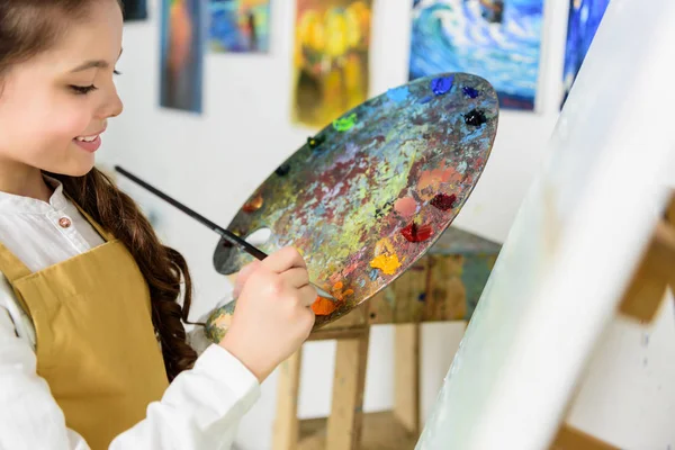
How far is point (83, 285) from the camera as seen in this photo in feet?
2.95

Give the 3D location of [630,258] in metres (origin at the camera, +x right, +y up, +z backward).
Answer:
(0.18, -0.02, -0.46)

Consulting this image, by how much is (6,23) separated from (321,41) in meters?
1.37

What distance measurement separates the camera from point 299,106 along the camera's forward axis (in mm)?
2191

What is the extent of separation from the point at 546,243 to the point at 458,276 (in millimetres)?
886

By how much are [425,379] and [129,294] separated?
1.18 meters

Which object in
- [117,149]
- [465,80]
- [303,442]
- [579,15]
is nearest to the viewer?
[465,80]

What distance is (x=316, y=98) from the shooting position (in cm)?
212

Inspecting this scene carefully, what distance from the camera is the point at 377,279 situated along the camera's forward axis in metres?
0.78

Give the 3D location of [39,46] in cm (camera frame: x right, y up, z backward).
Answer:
(-31, 19, -78)

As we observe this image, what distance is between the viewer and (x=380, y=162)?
923mm

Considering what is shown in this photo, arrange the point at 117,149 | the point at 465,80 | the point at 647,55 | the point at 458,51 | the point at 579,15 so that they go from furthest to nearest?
the point at 117,149
the point at 458,51
the point at 579,15
the point at 465,80
the point at 647,55

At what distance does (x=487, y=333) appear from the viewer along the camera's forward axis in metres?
0.54

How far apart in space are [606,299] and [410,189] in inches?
15.4

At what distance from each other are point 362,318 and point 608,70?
3.12 feet

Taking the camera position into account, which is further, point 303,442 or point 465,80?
point 303,442

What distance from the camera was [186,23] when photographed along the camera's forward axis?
281 centimetres

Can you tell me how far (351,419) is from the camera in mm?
1496

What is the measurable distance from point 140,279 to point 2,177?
22 centimetres

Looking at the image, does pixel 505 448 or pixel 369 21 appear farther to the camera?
pixel 369 21

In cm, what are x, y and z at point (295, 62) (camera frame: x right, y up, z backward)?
(-13, 48, -220)

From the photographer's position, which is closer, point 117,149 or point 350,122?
point 350,122

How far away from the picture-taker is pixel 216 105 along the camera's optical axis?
2.65 meters
